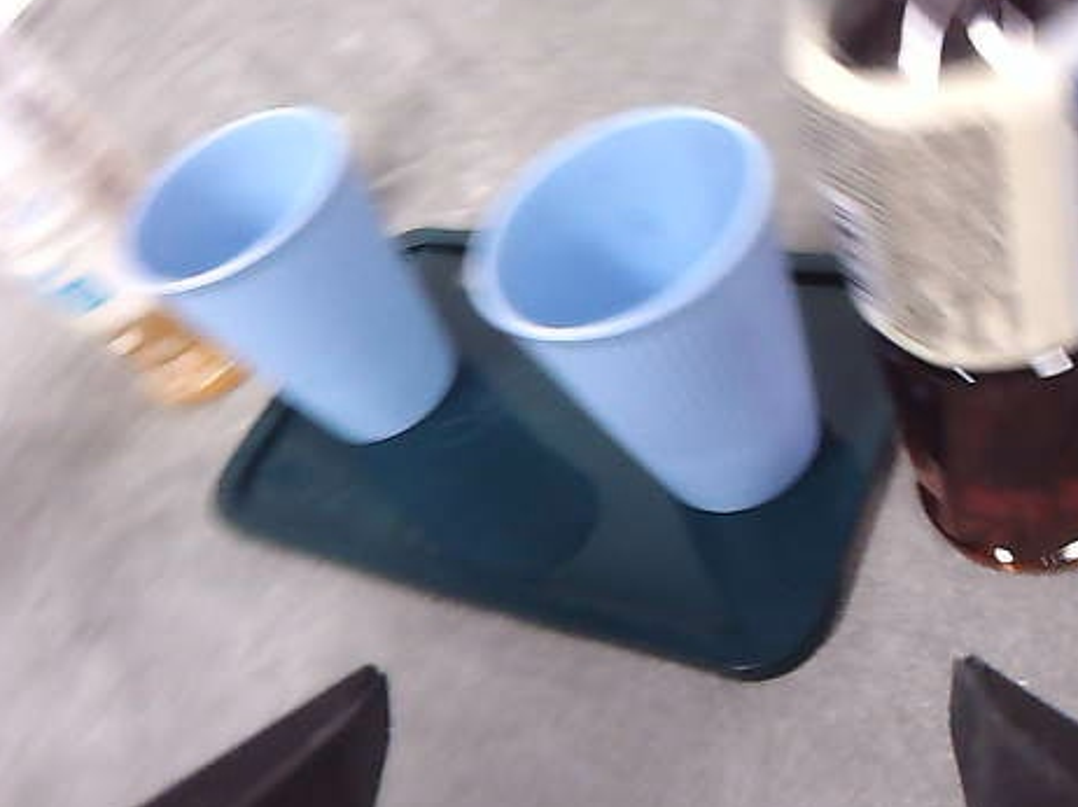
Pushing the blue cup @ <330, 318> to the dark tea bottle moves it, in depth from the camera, closer
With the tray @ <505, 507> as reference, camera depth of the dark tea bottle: closer.
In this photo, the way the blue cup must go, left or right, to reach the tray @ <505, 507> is right.
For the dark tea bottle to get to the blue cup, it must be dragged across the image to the left.
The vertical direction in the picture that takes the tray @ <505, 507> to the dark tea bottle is up.
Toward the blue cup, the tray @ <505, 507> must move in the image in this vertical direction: up.
